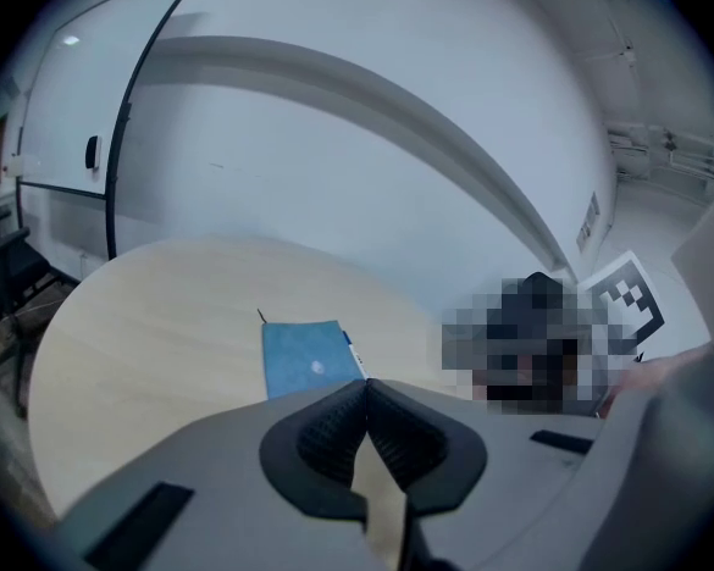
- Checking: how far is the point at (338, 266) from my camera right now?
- 76.9 centimeters from the camera.
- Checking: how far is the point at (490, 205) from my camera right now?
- 91.6 centimeters from the camera.
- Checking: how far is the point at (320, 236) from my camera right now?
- 85.5 centimeters from the camera.
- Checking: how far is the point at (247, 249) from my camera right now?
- 60.0 centimeters from the camera.
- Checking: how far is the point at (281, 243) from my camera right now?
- 77.8 centimeters from the camera.
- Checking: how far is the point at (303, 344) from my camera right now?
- 32.8 centimeters from the camera.
